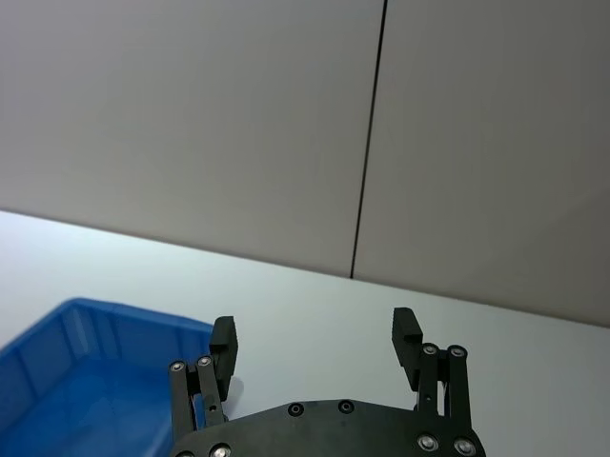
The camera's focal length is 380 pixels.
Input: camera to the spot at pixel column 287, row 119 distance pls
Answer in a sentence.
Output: The camera depth at the spot at pixel column 287, row 119 is 507 millimeters.
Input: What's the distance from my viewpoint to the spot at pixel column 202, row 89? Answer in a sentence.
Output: The spot at pixel column 202, row 89 lies at roughly 522 millimeters from the camera.
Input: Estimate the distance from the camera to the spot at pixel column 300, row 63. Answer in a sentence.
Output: The camera's distance to the spot at pixel column 300, row 63 comes out to 473 millimeters.
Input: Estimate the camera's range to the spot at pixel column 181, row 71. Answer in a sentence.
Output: From the viewpoint of this photo, the spot at pixel column 181, row 71 is 520 millimeters away.
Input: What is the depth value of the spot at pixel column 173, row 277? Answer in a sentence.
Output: The camera depth at the spot at pixel column 173, row 277 is 551 millimeters.
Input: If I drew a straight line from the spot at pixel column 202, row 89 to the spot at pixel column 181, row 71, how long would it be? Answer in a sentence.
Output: The spot at pixel column 202, row 89 and the spot at pixel column 181, row 71 are 37 millimeters apart.
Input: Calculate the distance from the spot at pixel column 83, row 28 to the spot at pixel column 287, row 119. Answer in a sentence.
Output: Taking depth into account, the spot at pixel column 83, row 28 and the spot at pixel column 287, row 119 are 317 millimeters apart.
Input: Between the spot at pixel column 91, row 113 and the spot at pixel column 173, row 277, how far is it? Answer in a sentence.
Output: In the real scene, the spot at pixel column 173, row 277 and the spot at pixel column 91, row 113 are separated by 288 millimeters, point to point.
